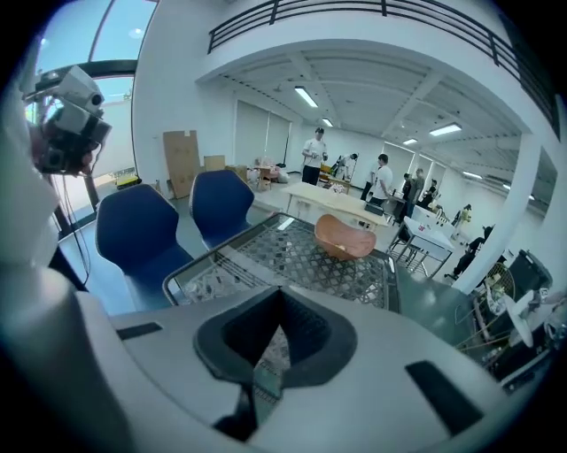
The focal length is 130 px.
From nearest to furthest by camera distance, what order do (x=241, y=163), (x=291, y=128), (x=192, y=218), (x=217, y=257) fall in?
(x=217, y=257)
(x=192, y=218)
(x=241, y=163)
(x=291, y=128)

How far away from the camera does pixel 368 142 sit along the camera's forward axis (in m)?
4.52

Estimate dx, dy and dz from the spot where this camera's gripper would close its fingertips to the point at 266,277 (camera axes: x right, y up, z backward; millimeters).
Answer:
(-42, -111, -272)

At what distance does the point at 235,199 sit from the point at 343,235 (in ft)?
2.27

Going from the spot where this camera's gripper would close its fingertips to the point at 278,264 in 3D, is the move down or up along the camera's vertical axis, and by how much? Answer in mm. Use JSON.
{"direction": "down", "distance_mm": 88}

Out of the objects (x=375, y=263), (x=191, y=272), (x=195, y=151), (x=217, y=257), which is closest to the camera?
(x=191, y=272)

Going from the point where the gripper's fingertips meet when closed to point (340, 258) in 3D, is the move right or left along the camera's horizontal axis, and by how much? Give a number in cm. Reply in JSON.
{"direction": "right", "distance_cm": 19.6}

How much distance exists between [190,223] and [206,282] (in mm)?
1884

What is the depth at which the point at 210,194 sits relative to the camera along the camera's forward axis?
721mm

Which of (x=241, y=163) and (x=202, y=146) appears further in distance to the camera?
(x=241, y=163)

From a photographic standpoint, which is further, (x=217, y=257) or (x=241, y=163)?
(x=241, y=163)

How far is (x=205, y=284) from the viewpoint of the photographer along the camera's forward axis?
1.040 feet

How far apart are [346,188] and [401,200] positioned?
2.21 m

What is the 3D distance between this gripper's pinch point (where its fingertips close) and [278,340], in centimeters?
23.1

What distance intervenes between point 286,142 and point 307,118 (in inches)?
57.98

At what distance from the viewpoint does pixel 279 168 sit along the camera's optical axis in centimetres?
469.5

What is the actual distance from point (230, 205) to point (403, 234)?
2.21 m

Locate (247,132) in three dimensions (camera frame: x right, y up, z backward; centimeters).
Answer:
(-103.3, 265.4, -343.2)

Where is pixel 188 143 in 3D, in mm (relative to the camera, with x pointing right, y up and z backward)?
(-1796, 1496, -2009)

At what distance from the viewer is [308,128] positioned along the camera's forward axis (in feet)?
17.27

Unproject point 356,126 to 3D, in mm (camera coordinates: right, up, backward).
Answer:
(2958, 3829, -4280)

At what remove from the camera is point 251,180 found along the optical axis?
4045 millimetres

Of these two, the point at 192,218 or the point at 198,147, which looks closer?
the point at 192,218

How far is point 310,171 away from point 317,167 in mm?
194

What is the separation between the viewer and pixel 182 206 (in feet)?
6.96

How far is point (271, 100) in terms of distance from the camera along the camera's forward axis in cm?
346.9

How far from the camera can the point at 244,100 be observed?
2.76 meters
